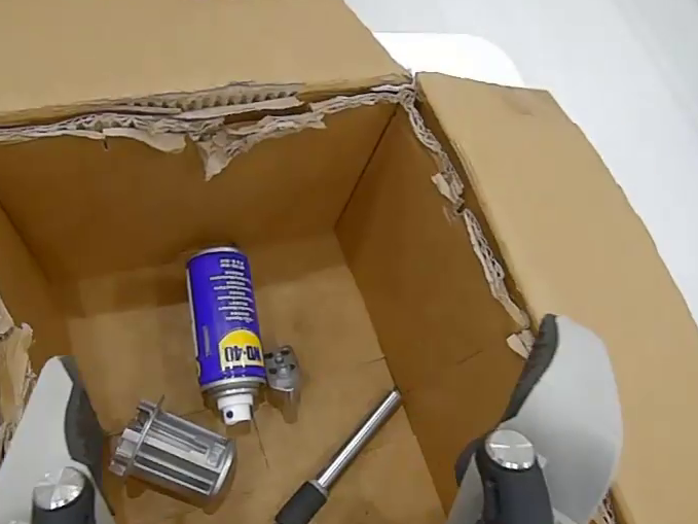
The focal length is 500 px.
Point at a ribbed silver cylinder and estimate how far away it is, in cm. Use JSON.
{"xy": [173, 455], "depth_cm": 28.3}
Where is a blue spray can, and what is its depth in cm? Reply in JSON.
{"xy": [227, 324], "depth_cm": 32.3}
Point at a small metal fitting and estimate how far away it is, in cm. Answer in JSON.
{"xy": [286, 371], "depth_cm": 34.3}
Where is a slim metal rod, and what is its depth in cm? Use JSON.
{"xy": [316, 497], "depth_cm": 31.8}
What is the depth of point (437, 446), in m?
0.337
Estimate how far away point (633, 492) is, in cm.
21.3
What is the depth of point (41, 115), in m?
0.235
